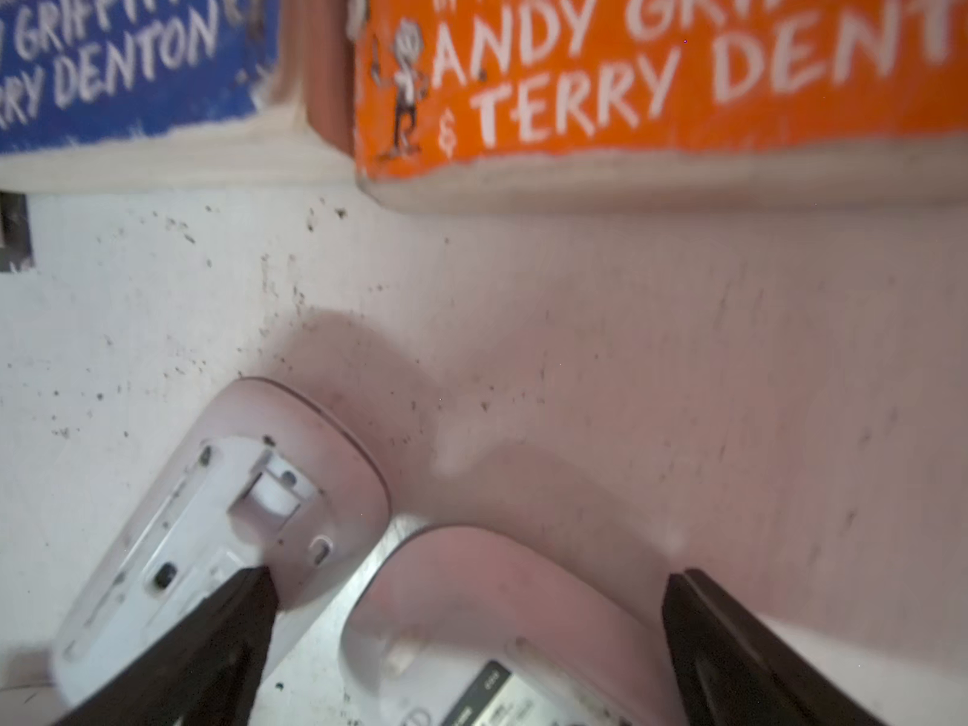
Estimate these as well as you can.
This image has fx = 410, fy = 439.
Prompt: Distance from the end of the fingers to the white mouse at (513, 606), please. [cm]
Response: 1.0cm

